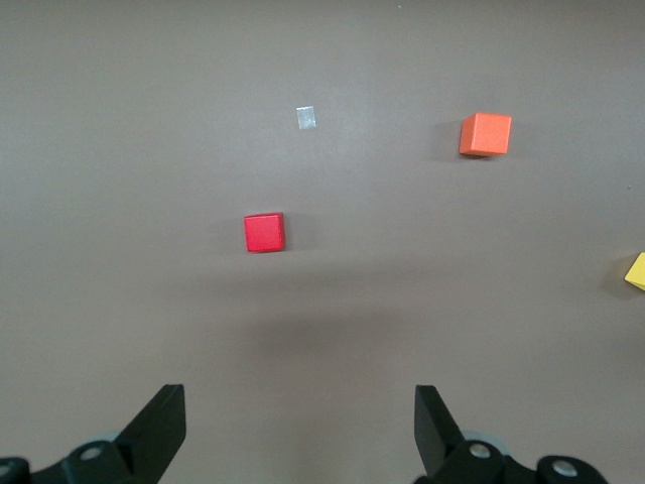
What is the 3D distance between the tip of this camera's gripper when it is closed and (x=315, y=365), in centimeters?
46.3

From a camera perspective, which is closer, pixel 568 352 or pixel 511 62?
pixel 511 62

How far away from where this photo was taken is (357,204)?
0.573 meters

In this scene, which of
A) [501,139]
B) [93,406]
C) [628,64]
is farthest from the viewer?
[93,406]

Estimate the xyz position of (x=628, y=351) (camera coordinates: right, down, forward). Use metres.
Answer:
(0.482, 0.167, 0.617)

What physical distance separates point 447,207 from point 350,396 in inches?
13.07

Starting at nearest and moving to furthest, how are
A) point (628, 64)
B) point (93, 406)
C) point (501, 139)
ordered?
point (501, 139) < point (628, 64) < point (93, 406)

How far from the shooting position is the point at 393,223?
1.898ft

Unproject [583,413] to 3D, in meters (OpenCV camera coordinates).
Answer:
(0.421, 0.274, 0.633)

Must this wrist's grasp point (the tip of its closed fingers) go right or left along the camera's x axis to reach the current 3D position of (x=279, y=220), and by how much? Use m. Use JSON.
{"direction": "left", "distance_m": 0.052}

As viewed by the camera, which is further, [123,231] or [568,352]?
[568,352]

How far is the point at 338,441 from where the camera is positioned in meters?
0.631

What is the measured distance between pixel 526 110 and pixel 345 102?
26.1 centimetres

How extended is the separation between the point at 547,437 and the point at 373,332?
0.346 m

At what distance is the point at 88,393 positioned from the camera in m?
0.609

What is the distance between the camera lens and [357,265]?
588 mm

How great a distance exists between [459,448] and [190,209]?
52.7 cm

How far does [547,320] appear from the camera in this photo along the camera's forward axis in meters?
0.607

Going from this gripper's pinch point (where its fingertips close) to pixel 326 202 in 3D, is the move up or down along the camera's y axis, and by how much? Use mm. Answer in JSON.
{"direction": "up", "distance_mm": 127}

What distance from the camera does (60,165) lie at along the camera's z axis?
1.817 ft

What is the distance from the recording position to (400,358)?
612 millimetres

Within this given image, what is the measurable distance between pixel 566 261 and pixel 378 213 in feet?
0.986

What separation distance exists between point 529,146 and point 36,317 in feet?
2.551

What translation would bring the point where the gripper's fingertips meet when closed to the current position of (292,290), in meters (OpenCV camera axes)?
(-0.039, 0.005, 0.427)

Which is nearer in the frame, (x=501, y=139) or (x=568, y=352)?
(x=501, y=139)

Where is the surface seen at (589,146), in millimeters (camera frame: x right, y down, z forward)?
(385, -146, 566)

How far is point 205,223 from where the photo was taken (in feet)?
1.876
